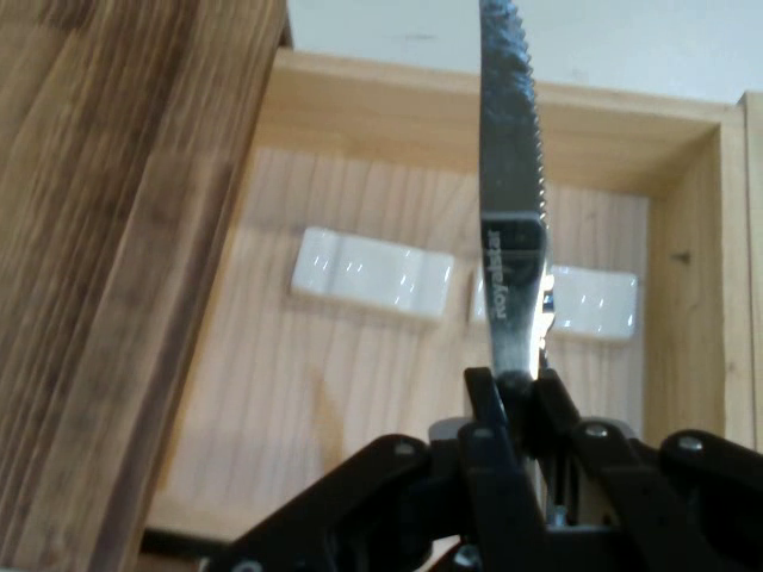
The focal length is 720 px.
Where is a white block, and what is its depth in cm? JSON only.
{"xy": [351, 268], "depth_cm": 48.1}
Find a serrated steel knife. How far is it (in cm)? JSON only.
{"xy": [513, 201], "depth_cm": 16.4}
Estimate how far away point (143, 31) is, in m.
0.44
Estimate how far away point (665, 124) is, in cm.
44.8
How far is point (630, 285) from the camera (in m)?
0.47
